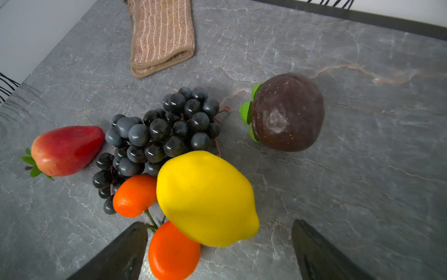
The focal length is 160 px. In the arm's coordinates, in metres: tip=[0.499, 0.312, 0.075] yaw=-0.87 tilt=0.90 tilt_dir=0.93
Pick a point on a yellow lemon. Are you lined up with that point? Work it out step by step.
Yellow lemon: at (205, 198)
Spot straight below the gripper: (219, 226)
Error right in the image ~ -0.008 m
Error up in the image ~ 0.016 m
Image right, in the arm's axes = (cos(yaw), sin(yaw)) = (cos(-0.87), sin(-0.87)) = (0.645, -0.764)
Image up, in the arm's axes = (-sin(yaw), cos(yaw)) = (0.764, 0.645)
Move = error right * image right + error up * image up = -0.008 * (0.645, -0.764) + 0.016 * (0.764, 0.645) = (0.007, 0.016) m
Goal = tip + move = (0.499, 0.312) + (0.007, 0.016) = (0.506, 0.328) m
Distance to move = sqrt(0.007**2 + 0.016**2) = 0.017 m
Lined up (within 0.02 m)? 0.017 < 0.02, so yes
